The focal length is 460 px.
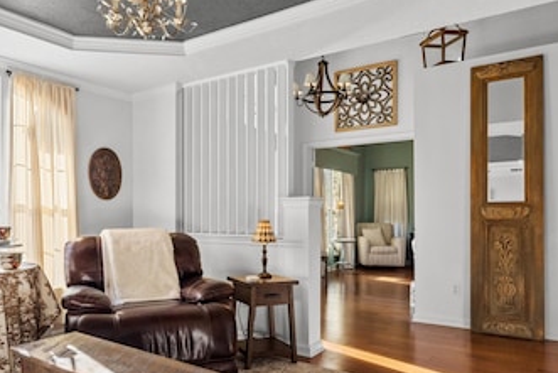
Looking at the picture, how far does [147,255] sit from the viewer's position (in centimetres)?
353

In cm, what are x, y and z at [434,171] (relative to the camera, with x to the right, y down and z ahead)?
(161, -13, 512)

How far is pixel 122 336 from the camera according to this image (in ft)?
8.97

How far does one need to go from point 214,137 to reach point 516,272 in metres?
3.20

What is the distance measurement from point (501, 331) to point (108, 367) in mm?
3937

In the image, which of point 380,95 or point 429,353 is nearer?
point 429,353

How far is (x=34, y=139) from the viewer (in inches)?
160

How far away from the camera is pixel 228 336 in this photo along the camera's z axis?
3.05 meters

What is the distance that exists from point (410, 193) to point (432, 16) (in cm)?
730

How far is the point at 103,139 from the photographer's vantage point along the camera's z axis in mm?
4886

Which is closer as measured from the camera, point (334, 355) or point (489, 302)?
point (334, 355)

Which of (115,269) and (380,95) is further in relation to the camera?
(380,95)

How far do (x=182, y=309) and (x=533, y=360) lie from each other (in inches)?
110

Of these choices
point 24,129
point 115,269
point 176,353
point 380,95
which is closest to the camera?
point 176,353

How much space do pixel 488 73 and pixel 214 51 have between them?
2.68 m

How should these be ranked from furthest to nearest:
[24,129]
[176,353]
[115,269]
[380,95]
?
[380,95] > [24,129] > [115,269] > [176,353]

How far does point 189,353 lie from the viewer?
9.48 feet

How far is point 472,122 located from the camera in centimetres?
488

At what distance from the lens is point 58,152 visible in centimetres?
427

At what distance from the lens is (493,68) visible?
4.82 meters

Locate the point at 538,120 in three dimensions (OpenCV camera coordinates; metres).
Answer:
(2.35, -0.57, 4.60)

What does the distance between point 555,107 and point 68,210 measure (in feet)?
15.3

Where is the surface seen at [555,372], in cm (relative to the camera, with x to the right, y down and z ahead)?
(199, 137, 347)
